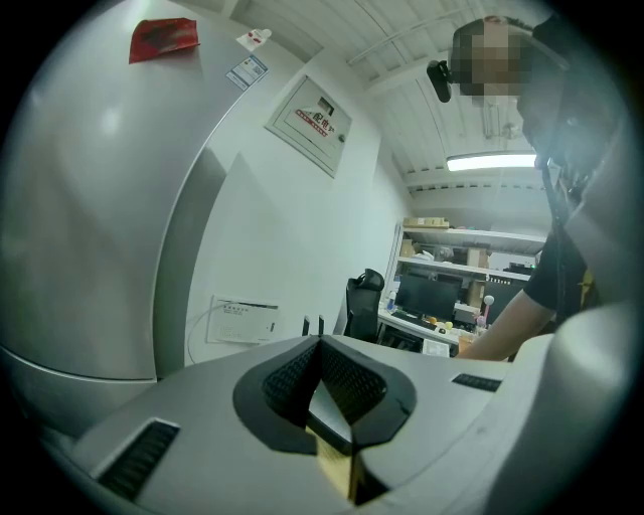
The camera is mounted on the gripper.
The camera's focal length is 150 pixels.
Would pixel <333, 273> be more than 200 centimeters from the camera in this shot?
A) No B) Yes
A) No
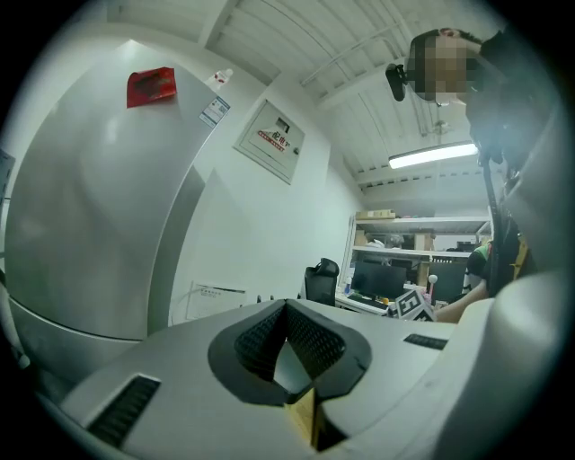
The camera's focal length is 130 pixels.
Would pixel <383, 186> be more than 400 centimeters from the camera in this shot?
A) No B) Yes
A) No
